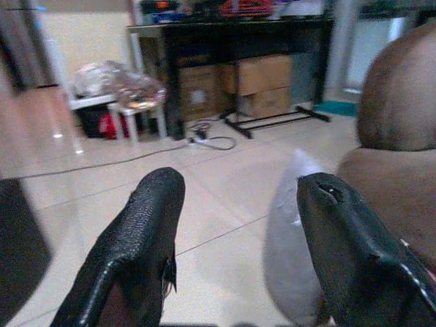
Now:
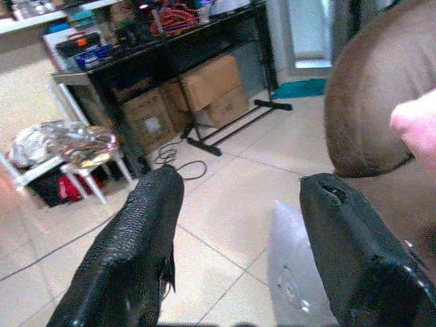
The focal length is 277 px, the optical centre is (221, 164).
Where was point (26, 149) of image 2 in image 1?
[85, 80]
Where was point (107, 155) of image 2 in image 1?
[153, 104]
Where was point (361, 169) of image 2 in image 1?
[381, 142]
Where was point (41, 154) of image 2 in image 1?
[96, 89]
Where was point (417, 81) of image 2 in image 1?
out of view
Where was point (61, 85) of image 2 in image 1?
[133, 35]
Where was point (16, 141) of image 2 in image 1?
[80, 71]
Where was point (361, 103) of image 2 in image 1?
[397, 78]
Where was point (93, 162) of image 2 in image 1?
[140, 105]
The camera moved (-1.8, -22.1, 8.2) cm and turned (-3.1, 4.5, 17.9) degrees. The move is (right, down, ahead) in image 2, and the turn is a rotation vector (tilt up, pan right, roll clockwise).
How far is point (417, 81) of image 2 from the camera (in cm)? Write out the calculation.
Same point in image 1: out of view, so can't triangulate
Estimated depth ≈ 61.1 cm
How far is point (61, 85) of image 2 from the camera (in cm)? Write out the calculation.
Same point in image 1: (133, 35)
Lens distortion: small
Corrected for the turn = (133, 35) rotated by (3.1, -4.5, -17.9) degrees = (66, 51)
Parallax in y = 51 - 85 = -34 px
Pixels from centre = 51 - 164 = -113 px
Depth = (focal length × move down - pixels from centre × move ahead) / parallax = (277 × (-22.1) - (-113) × 8.2) / (-34) = (-6121.7 - (-926.6)) / (-34) = -5195.1 / (-34) = 152.8 cm
